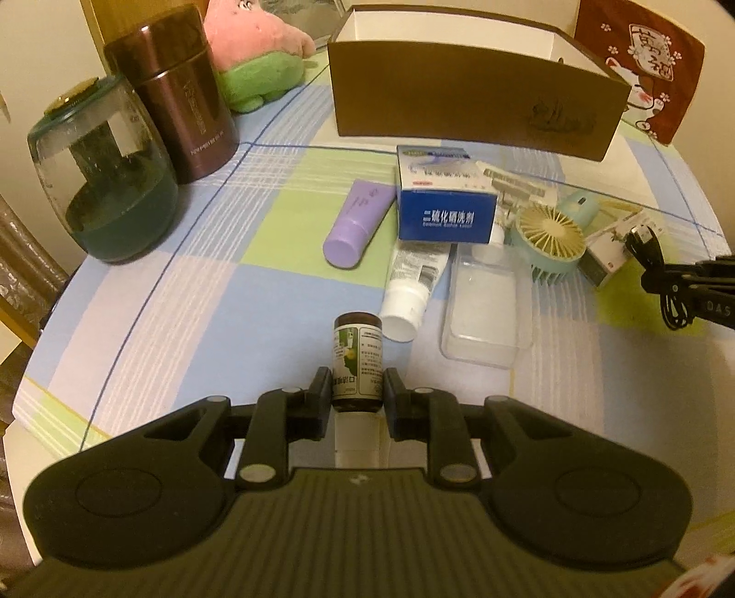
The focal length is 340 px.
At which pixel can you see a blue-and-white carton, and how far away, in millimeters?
[448,204], 210 millimeters

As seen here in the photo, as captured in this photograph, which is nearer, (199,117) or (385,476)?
(385,476)

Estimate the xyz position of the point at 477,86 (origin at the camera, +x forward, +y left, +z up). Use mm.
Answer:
(291, -122, 211)

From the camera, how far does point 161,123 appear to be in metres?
0.28

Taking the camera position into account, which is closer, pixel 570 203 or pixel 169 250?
pixel 570 203

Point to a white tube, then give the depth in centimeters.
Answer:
[411,285], 22.1 centimeters

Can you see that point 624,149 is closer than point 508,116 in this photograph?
No

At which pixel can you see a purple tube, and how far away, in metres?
(356, 223), 0.254 metres

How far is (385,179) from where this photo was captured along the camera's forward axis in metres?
0.32

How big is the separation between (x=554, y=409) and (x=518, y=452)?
0.16m

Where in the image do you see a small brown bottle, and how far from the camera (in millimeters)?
(358, 364), 144 millimeters

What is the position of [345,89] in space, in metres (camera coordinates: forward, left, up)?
(0.316, 0.014, 0.212)

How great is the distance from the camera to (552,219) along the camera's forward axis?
0.24 m

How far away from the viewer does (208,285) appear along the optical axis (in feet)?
0.86

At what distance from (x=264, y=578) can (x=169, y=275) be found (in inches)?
11.29

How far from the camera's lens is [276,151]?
0.36 m

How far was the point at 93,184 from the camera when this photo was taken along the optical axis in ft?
0.68

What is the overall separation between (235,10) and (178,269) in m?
0.37

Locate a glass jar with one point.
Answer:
[103, 179]

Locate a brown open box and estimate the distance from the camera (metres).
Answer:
[473, 98], 0.306 metres

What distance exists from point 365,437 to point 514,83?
34.9 centimetres

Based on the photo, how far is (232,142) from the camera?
35.7 cm

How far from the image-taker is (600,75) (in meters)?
0.24
